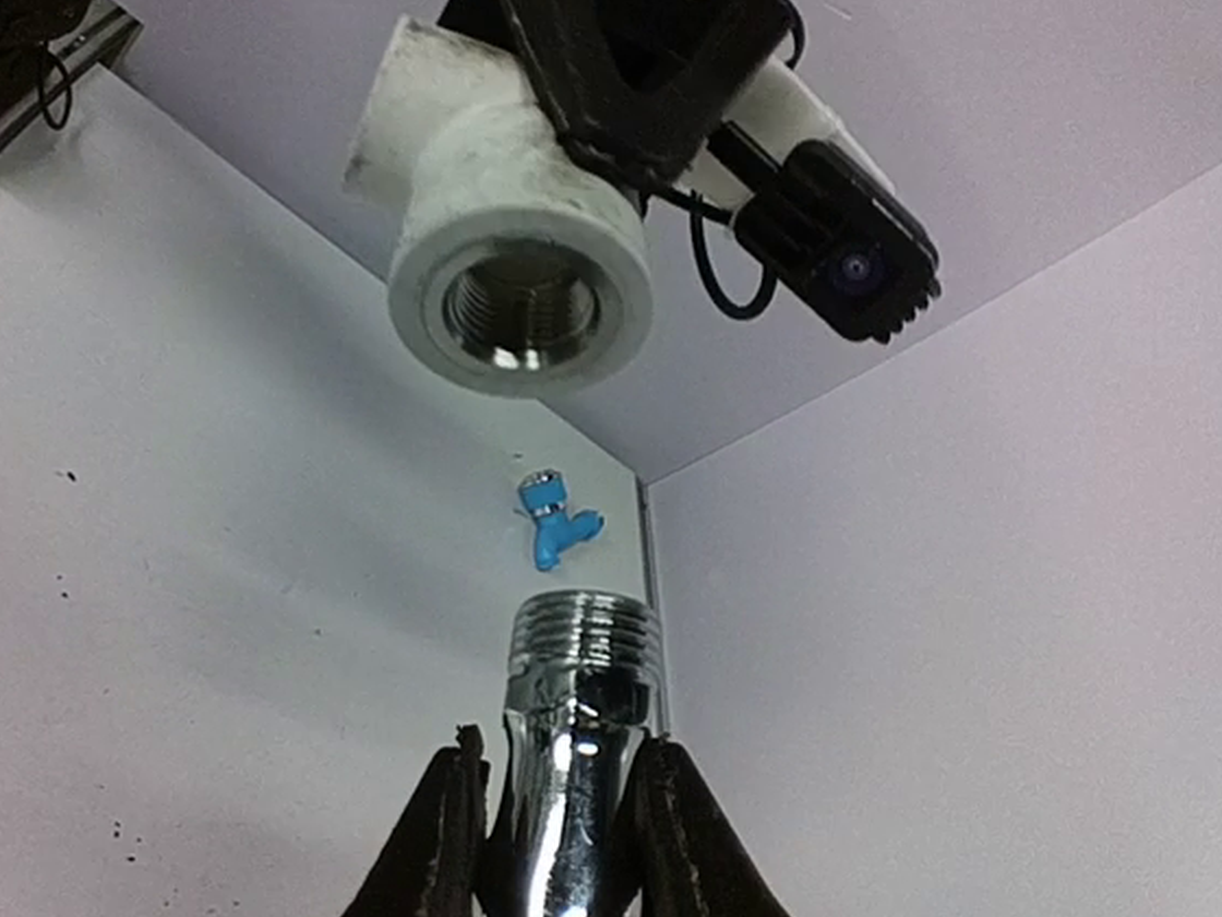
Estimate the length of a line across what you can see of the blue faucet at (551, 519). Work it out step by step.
Actual size ≈ 7.4 cm
Edge pixels: (524, 483), (573, 547)
Apparent size = √((573 − 524)² + (547 − 483)²) = 81 px
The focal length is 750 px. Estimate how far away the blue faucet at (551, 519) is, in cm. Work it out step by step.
Distance = focal length × actual size / apparent size = 750 × 7.4 / 81 = 68.5 cm
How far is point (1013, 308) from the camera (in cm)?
68.6
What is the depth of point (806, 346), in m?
0.77
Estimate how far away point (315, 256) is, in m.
0.61
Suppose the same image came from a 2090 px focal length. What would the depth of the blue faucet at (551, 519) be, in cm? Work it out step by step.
Distance = focal length × actual size / apparent size = 2090 × 7.4 / 81 = 190.9 cm
